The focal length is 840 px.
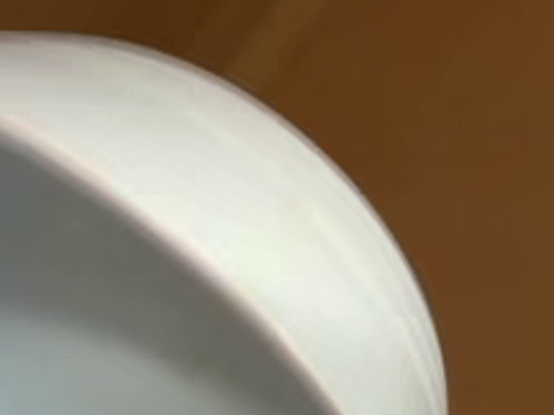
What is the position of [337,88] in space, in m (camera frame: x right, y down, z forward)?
(0.036, -0.067, 0.477)

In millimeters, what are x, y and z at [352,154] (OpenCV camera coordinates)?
(44, -30, 475)

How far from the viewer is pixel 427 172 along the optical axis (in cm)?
44.5

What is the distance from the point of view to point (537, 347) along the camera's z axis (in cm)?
41.1

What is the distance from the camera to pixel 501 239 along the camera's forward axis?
1.379 feet

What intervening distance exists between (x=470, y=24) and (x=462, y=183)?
0.082 m

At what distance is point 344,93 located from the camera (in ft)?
1.555

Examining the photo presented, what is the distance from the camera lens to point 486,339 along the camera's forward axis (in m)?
0.429

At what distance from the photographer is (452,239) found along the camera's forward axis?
43.8 centimetres

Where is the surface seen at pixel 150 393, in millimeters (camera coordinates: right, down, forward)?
(-21, 32, 148)

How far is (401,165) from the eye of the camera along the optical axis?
1.491 ft

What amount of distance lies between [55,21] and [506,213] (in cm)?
24.2

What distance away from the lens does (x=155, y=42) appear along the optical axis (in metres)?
0.486

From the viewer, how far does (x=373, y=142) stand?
0.465 m
